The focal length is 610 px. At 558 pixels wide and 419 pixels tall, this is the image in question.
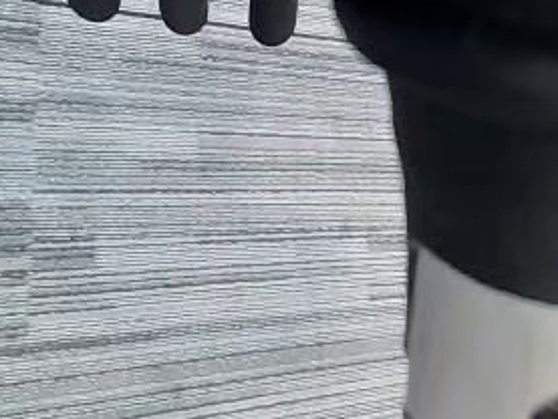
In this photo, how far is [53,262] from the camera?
0.571 metres

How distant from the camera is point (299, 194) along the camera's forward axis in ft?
2.209

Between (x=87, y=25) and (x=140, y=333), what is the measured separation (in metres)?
0.303

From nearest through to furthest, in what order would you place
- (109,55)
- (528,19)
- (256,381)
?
(528,19) → (109,55) → (256,381)

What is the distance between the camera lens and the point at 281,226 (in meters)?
0.669

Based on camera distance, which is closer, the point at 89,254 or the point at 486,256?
the point at 486,256

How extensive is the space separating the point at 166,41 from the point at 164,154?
0.114 m

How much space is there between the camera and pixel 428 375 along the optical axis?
82mm

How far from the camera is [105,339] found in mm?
600

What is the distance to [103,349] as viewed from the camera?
0.600 m

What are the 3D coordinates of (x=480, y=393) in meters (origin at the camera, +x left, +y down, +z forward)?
(-0.024, 0.021, 0.077)

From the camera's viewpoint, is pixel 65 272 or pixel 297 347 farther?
pixel 297 347

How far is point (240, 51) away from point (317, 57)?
0.092m

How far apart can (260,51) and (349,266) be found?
0.264 metres

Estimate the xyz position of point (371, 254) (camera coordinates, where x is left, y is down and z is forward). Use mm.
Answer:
(-105, 51, 724)

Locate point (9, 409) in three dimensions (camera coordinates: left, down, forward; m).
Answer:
(0.242, 0.176, 0.568)

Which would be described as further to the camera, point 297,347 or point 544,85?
point 297,347

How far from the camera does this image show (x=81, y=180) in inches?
22.52

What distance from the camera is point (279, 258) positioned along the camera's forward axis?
671 mm

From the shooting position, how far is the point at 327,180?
2.255 feet

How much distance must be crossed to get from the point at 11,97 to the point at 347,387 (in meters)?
0.476

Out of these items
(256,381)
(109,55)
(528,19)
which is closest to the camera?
(528,19)

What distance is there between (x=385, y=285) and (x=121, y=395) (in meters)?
0.315
